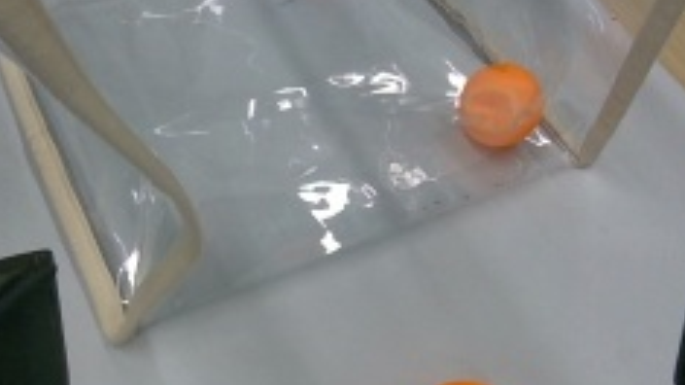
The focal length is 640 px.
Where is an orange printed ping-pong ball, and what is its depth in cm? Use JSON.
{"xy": [499, 97], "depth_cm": 29.3}
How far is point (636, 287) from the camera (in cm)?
28.6
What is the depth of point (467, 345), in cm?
26.4
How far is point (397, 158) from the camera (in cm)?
31.3
